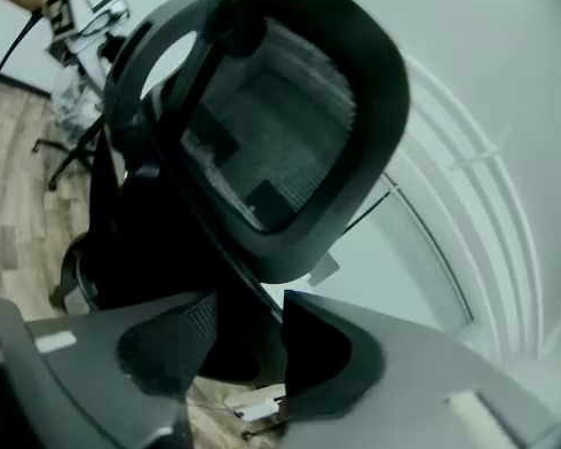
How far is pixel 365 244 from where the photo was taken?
138.8 centimetres

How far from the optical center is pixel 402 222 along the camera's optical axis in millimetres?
1323

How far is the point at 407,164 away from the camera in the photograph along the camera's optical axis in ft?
3.69

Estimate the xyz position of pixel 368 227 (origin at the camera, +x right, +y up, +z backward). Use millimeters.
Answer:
(717, -30, -1379)

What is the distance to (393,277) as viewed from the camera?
1348 mm

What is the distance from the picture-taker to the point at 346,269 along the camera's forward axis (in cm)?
142.2

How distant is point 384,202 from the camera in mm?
1346

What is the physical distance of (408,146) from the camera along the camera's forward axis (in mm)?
1071

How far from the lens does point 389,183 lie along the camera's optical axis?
51.21 inches

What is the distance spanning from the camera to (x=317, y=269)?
118.3cm
